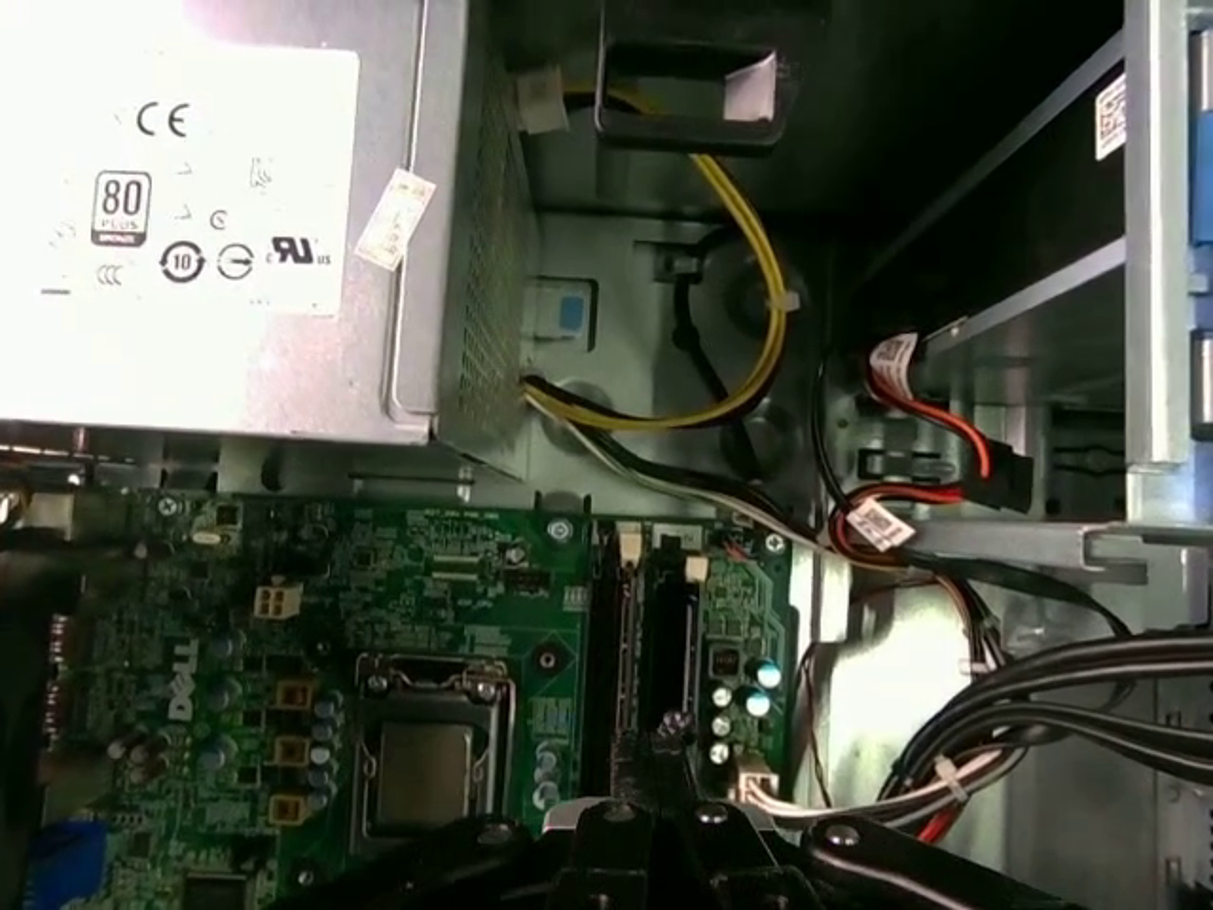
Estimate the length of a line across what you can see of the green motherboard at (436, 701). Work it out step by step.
Actual size ≈ 23.8 cm
Edge pixels: (71, 701), (783, 701)
Size in the image = 783 - 71 = 712 px
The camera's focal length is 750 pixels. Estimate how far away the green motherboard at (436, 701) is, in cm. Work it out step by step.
Distance = focal length · actual size / size in the image = 750 · 23.8 / 712 = 25.1 cm
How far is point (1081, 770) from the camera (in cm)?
27.1
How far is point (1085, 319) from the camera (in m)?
0.157
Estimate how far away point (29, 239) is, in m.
0.115
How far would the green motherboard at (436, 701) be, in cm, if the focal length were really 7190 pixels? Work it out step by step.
Distance = focal length · actual size / size in the image = 7190 · 23.8 / 712 = 240.3 cm
